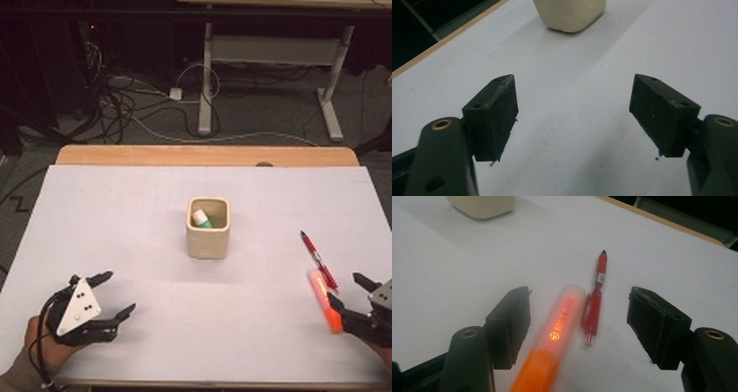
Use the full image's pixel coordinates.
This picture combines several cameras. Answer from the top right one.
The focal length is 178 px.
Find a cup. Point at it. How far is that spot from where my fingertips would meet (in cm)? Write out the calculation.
Where the fingertips would meet: at (572, 90), depth: about 10.8 cm
Cup: at (569, 14), depth: about 22.0 cm
Forward = object depth - fingertip depth = 22.0 - 10.8 = 11.2 cm
Right of the fingertips: about 0.0 cm
Down from the fingertips: about -10.0 cm
Total distance = sqrt(forward^2 + right^2 + down^2) = sqrt(11.2^2 + 0.0^2 + (-10.0)^2) = 15.0 cm
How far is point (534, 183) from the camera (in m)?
0.13
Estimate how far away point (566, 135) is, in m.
0.15
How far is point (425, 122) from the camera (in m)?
0.21
